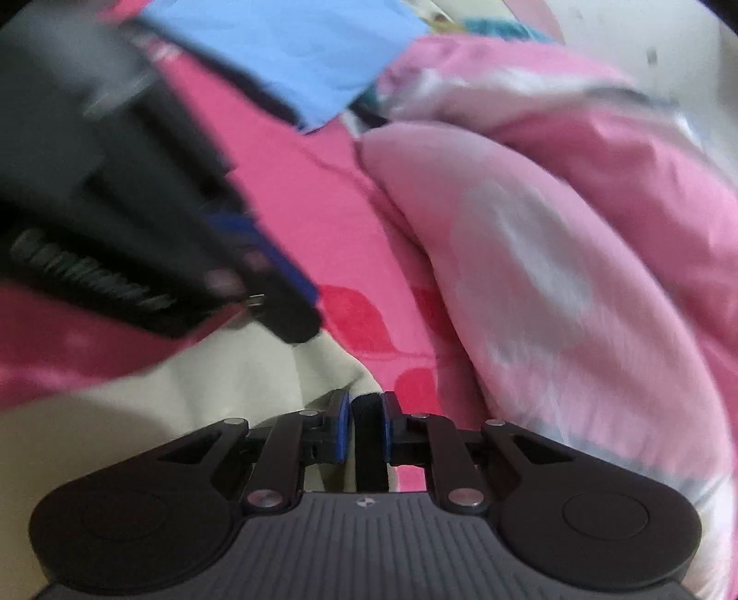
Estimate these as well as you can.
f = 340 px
Let me know the depth of the spot at pixel (352, 323). Use metres. Format: JSON
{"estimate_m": 0.205}
From where the camera sits, does the spot at pixel (439, 56) lie nearer than the spot at pixel (524, 448)? Format: JSON
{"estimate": false}
Please compare the spot at pixel (418, 31) and the spot at pixel (488, 280) and say which is nearer to the camera. Format: JSON
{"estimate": "spot at pixel (488, 280)"}
